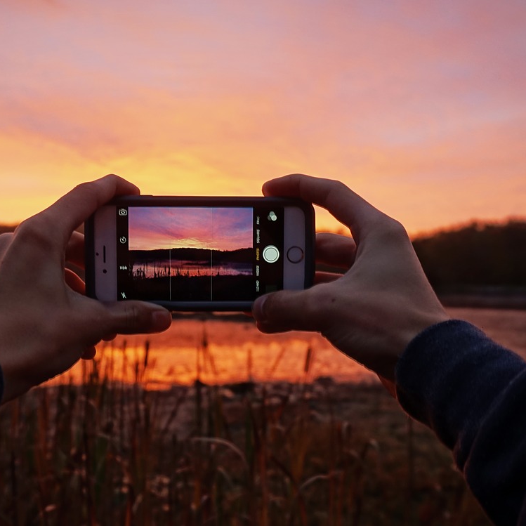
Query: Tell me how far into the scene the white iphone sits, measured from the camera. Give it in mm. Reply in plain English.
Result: Its depth is about 382 millimeters.
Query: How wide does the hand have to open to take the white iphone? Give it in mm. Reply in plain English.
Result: 70 millimeters wide.
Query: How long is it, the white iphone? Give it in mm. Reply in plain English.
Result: Probably 142 millimeters.
